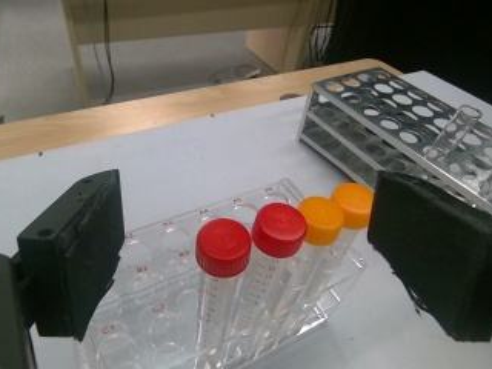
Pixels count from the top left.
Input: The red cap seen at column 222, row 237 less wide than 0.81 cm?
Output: no
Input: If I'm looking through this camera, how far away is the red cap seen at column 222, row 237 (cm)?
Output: 12.5 cm
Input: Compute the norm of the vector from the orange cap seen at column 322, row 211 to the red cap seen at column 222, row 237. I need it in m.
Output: 0.049 m
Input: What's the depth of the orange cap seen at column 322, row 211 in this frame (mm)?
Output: 145 mm
